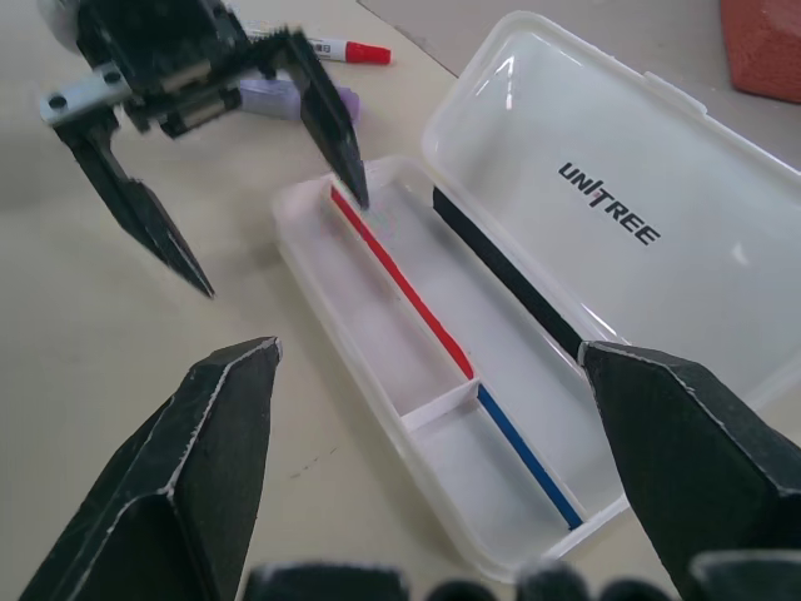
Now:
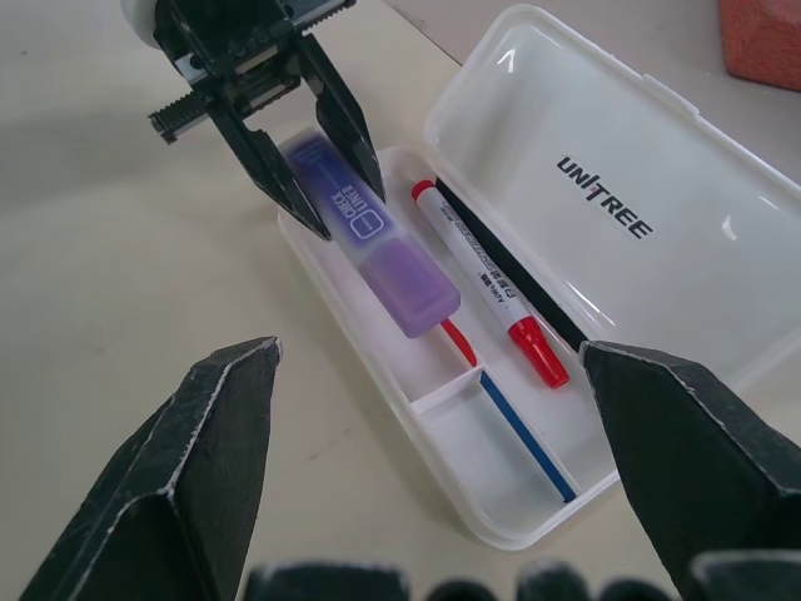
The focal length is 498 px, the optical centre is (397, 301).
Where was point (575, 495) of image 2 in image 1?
[581, 521]
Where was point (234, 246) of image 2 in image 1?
[224, 255]
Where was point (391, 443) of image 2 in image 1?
[380, 462]
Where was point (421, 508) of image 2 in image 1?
[410, 533]
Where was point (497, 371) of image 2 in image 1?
[495, 384]
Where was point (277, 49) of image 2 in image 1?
moved
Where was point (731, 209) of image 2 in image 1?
[740, 211]
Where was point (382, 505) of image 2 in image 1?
[368, 529]
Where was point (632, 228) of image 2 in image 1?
[639, 234]
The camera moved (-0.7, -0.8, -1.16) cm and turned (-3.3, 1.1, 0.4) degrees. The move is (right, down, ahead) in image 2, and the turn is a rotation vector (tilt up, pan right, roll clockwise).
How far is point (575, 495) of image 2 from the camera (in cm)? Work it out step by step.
Match in image 1: (581, 521)
Lens distortion: small
Corrected for the turn = (581, 521) rotated by (3.3, -1.1, -0.4) degrees = (567, 485)
Parallax in y = 485 - 495 = -10 px
Pixels from centre = 485 - 301 = 184 px
Depth = (focal length * move down - pixels from centre * move ahead) / parallax = (498 * (-0.8) - 184 * (-1.16)) / (-10) = (-398.4 - (-213.44)) / (-10) = -184.96 / (-10) = 18.5 cm
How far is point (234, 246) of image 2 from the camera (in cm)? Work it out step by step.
Match in image 1: (224, 255)
Lens distortion: small
Corrected for the turn = (224, 255) rotated by (3.3, -1.1, -0.4) degrees = (212, 227)
Parallax in x = 212 - 234 = -22 px
Pixels from centre = 212 - 397 = -185 px
Depth = (focal length * move right - pixels from centre * move ahead) / parallax = (498 * (-0.7) - (-185) * (-1.16)) / (-22) = (-348.6 - 214.6) / (-22) = -563.2 / (-22) = 25.6 cm
